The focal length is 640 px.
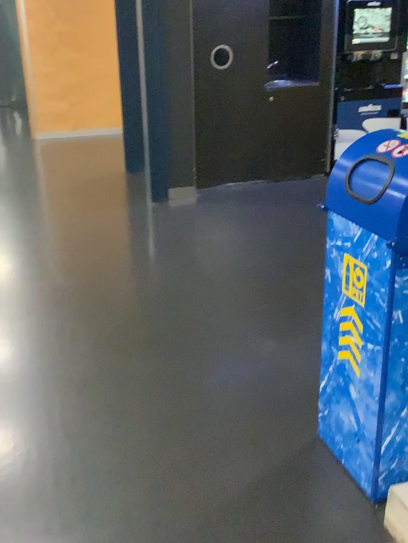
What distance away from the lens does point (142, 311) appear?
3.30 m

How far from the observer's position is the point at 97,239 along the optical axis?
4.30 meters

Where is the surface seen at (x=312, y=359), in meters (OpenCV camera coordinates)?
(0.47, 0.38, 2.82)

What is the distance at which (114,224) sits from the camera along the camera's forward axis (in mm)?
4595

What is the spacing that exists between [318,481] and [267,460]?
189 millimetres

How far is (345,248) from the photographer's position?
1.84m

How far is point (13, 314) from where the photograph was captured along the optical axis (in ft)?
10.7

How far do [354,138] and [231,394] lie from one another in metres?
1.15

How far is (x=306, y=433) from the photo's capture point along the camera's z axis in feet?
7.74

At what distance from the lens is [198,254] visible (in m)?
4.01

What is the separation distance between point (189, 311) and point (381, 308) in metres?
1.56

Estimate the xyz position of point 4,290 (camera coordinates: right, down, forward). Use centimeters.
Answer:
(-112, 11, 355)

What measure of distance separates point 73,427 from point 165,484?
0.48 m

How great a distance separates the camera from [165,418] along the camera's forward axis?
2426 millimetres

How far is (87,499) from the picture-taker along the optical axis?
2029mm

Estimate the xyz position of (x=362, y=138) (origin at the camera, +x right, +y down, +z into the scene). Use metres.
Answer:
(0.48, -0.40, 1.93)
